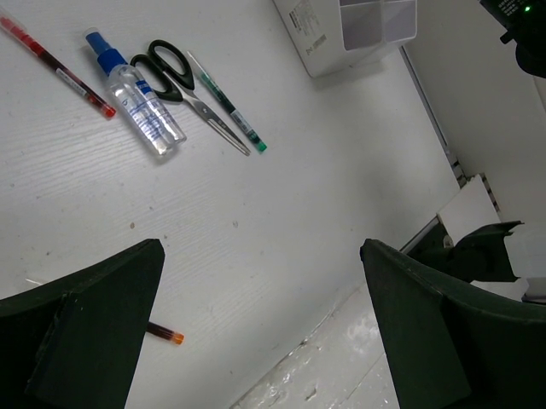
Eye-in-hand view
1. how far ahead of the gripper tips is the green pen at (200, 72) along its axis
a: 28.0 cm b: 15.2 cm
a
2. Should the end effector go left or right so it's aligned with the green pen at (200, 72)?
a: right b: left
b
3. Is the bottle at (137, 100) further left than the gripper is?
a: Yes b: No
a
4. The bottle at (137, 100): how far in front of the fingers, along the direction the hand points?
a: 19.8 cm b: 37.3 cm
a
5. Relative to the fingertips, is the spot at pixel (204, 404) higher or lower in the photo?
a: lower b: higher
a
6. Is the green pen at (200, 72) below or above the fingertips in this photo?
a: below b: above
b
